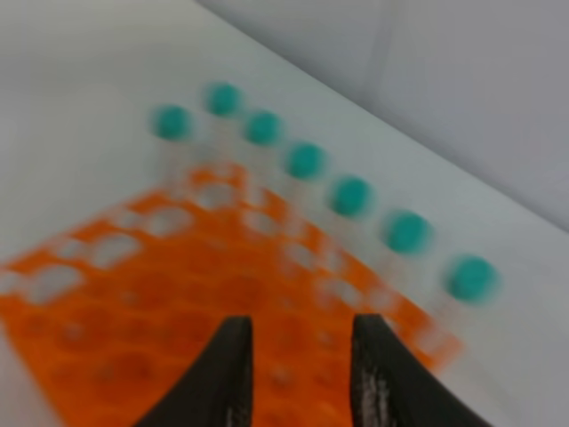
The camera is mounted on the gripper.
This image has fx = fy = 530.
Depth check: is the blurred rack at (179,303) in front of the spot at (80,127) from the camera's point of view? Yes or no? Yes
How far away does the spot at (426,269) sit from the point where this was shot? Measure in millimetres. Approximately 337 mm
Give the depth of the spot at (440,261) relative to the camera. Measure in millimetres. Approximately 340 mm
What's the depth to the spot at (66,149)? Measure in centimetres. Approximately 44.6 cm
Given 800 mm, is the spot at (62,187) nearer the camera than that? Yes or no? Yes
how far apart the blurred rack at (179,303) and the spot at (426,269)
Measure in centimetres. Approximately 15.4 cm
